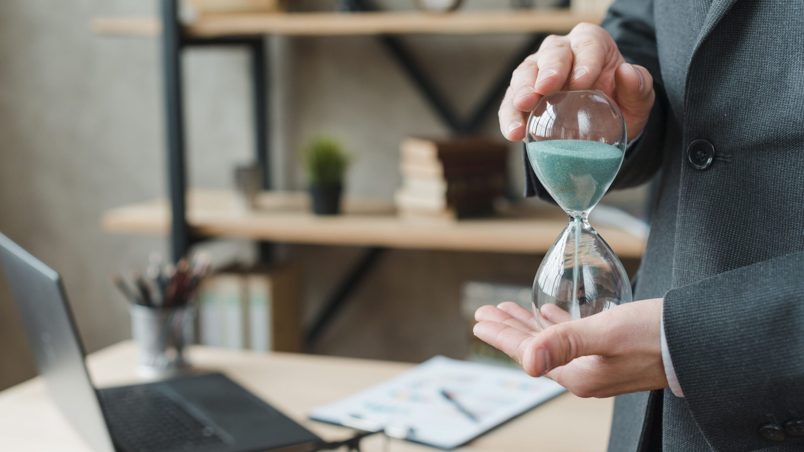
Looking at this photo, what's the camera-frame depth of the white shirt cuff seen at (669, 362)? 0.866 m
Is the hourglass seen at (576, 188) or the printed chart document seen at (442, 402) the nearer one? The hourglass
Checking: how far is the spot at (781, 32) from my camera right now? 0.924 m
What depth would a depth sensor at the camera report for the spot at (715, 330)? 0.856 m
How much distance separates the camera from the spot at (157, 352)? 1.484 m
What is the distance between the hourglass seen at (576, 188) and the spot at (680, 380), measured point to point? 0.165 m
